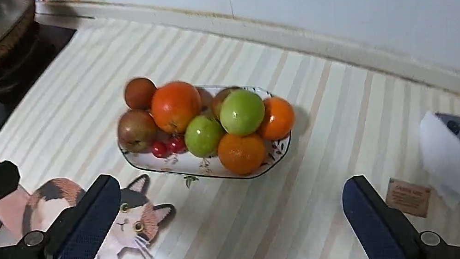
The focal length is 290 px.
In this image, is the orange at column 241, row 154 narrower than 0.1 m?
Yep
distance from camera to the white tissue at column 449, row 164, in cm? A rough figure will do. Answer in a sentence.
From the lens, the white tissue at column 449, row 164 is about 33 cm away.
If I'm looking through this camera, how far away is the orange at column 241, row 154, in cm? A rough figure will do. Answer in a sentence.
The orange at column 241, row 154 is at a depth of 36 cm.
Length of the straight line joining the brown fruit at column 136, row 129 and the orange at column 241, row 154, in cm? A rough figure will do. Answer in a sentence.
The segment joining the brown fruit at column 136, row 129 and the orange at column 241, row 154 has a length of 16 cm.
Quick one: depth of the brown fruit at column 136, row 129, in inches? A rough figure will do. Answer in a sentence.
From where the picture was taken, the brown fruit at column 136, row 129 is about 16 in away.
